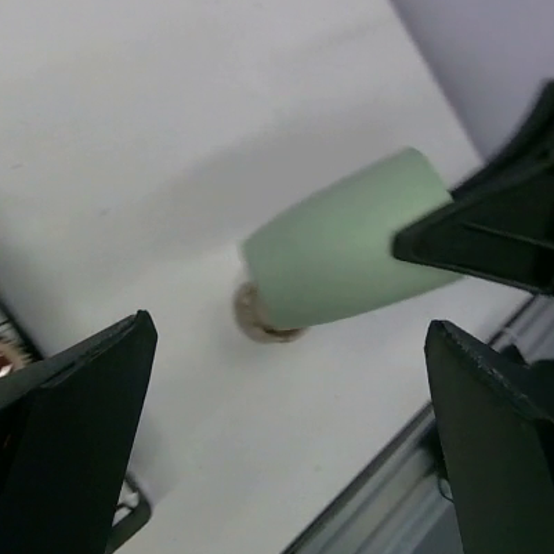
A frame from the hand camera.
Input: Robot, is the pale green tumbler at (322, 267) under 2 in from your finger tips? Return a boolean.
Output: False
